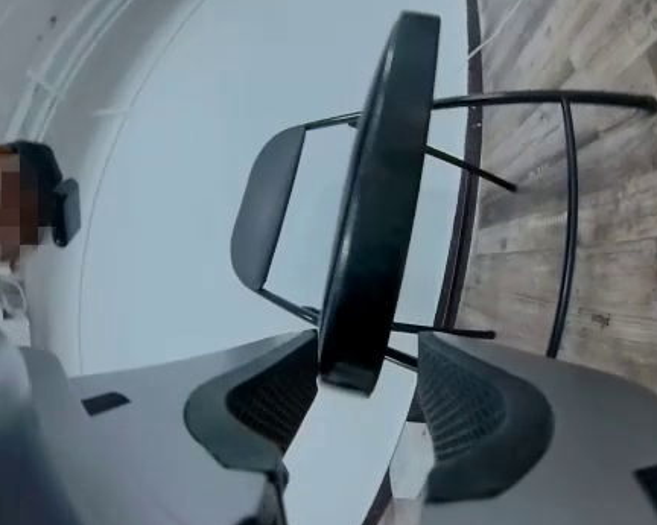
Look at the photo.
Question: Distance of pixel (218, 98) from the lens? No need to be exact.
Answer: 94 centimetres.

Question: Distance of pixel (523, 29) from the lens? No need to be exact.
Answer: 36 centimetres.

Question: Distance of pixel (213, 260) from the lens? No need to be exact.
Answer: 94 centimetres.

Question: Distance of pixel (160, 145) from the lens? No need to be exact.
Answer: 100 centimetres.

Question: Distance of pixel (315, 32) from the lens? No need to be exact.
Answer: 85 centimetres.

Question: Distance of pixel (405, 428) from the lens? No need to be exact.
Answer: 83 centimetres.

